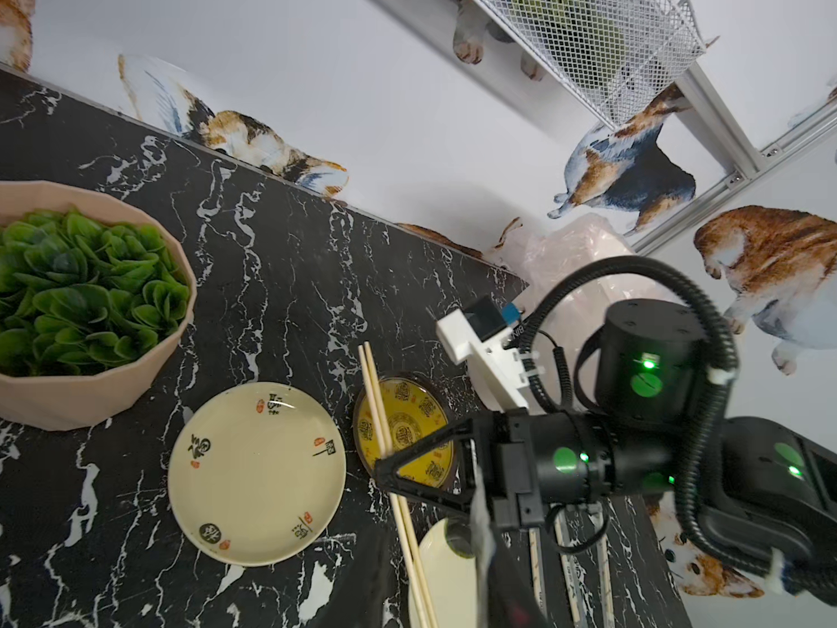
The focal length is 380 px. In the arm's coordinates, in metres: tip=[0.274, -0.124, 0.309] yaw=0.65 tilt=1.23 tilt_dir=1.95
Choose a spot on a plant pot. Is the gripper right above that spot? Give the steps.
Plant pot: pixel (53, 399)
Spot straight below the gripper: (200, 617)
Error right in the picture ≈ -0.126 m
Error up in the picture ≈ 0.088 m
Picture right, in the arm's axes = (cos(yaw), sin(yaw)) = (cos(0.65), sin(0.65)) = (0.796, 0.605)
Picture up, in the arm's axes = (-sin(yaw), cos(yaw)) = (-0.605, 0.796)
Move = error right × picture right + error up × picture up = -0.126 × (0.796, 0.605) + 0.088 × (-0.605, 0.796) = (-0.154, -0.006) m
Goal = tip + move = (0.274, -0.124) + (-0.154, -0.006) = (0.120, -0.130) m
Length of the move = √((-0.154)² + (-0.006)²) = 0.154 m
Lined up (within 0.02 m)? 0.154 ≥ 0.02, so no
